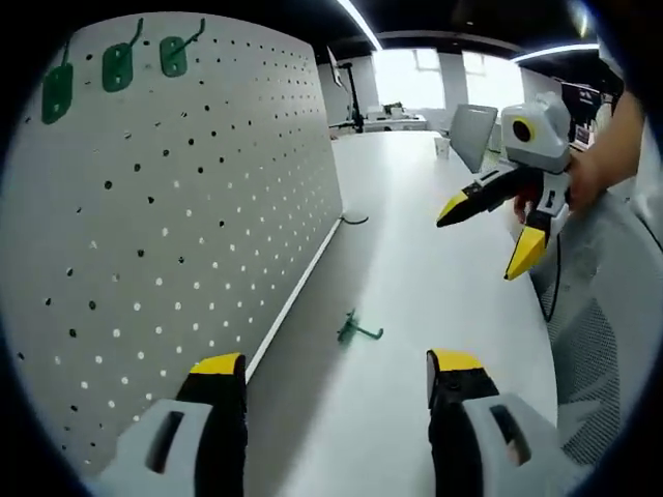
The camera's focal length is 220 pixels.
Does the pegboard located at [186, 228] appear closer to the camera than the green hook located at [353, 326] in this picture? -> Yes
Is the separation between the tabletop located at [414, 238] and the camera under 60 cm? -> Yes
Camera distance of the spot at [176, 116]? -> Approx. 10.9 cm
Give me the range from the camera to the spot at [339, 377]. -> Approx. 20.0 cm
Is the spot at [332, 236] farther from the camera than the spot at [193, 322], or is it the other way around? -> The spot at [332, 236]
